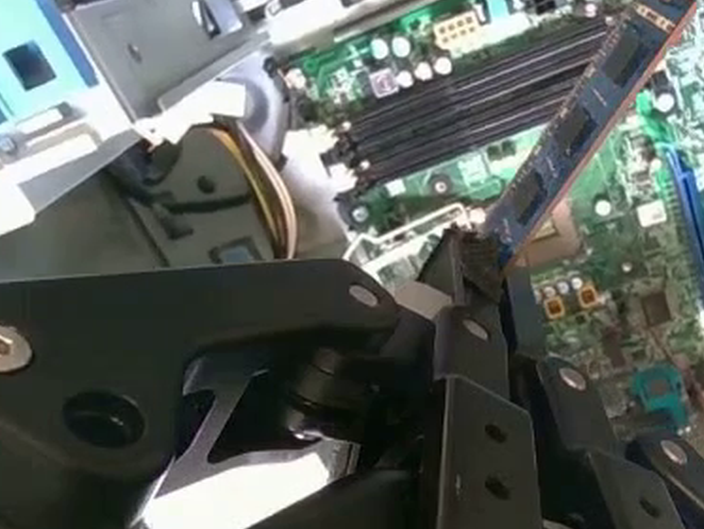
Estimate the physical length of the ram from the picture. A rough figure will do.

6 cm

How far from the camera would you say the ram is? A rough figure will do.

14 cm

